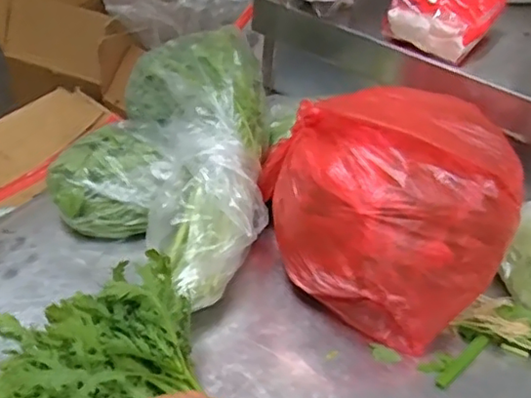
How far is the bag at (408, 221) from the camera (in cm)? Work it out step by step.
Endpoints: (401, 87), (401, 354)
True span ~ 22.4 cm
Span in the image = 354 - 87 = 267 px
Focal length ~ 610 px
Depth = focal length * true span / span in the image = 610 * 22.4 / 267 = 51.2 cm
